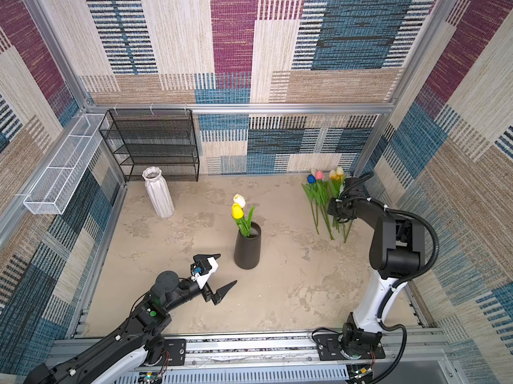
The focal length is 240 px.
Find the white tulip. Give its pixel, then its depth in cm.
(246, 225), 78.2 cm
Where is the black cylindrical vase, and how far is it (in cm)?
(246, 252), 91.3 cm
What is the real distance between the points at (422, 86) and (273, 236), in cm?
75.4
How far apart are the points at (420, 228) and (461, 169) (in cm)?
32.3
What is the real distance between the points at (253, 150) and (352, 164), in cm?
53.1
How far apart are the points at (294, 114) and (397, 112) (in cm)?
40.5
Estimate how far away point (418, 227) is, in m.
0.551
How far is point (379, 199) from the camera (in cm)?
110.6
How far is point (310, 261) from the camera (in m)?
0.947
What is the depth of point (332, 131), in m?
1.109
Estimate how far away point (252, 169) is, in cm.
126.4
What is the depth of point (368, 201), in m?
0.720
